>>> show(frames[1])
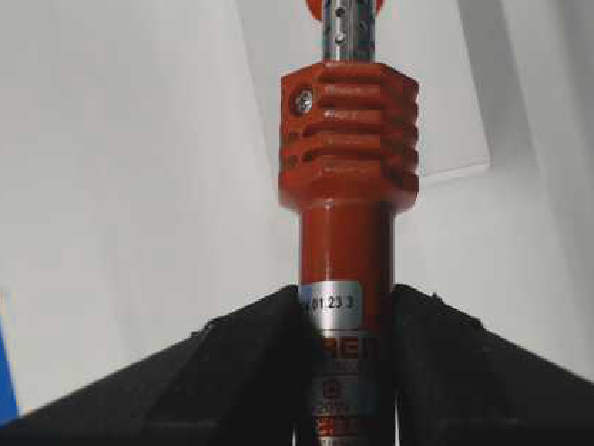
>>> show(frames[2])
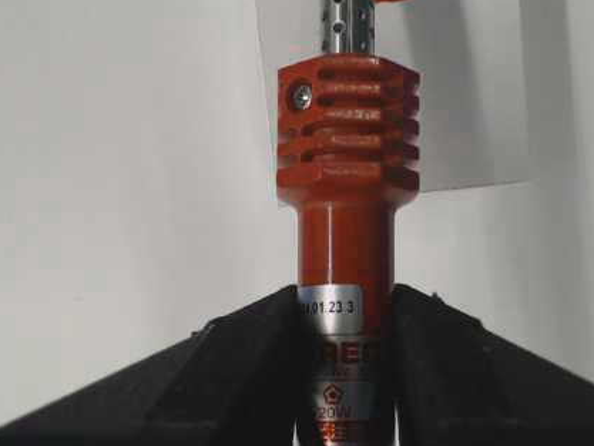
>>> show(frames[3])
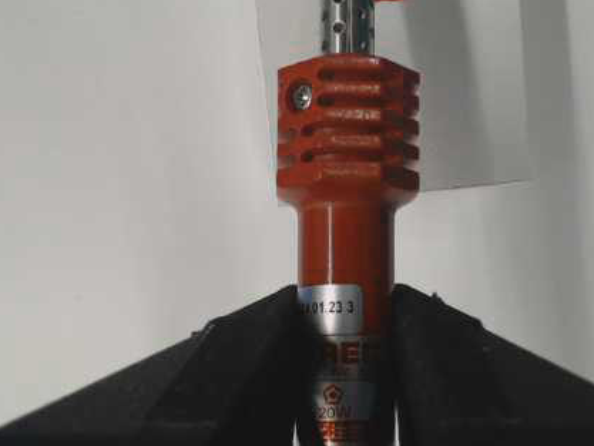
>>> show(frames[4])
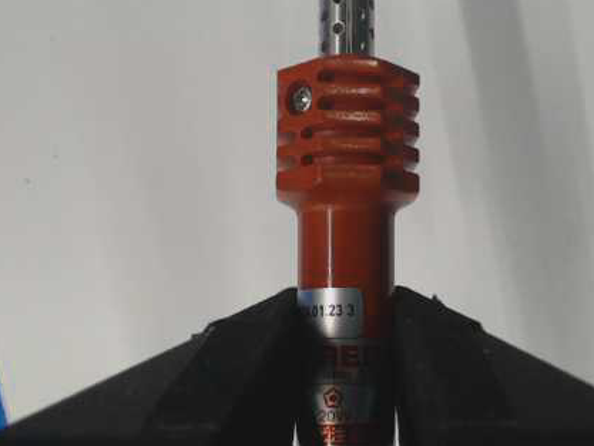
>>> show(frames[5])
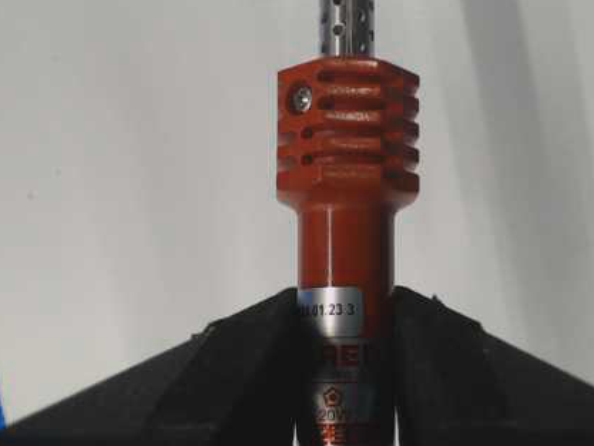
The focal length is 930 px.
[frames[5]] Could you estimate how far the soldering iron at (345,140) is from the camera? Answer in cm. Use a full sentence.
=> The soldering iron at (345,140) sits 14.9 cm from the camera.
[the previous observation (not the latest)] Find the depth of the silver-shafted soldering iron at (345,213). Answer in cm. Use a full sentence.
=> The distance from the camera to the silver-shafted soldering iron at (345,213) is 15.1 cm.
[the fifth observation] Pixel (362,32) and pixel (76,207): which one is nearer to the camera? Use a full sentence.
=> In the depth comparison of pixel (362,32) and pixel (76,207), the closer one is pixel (362,32).
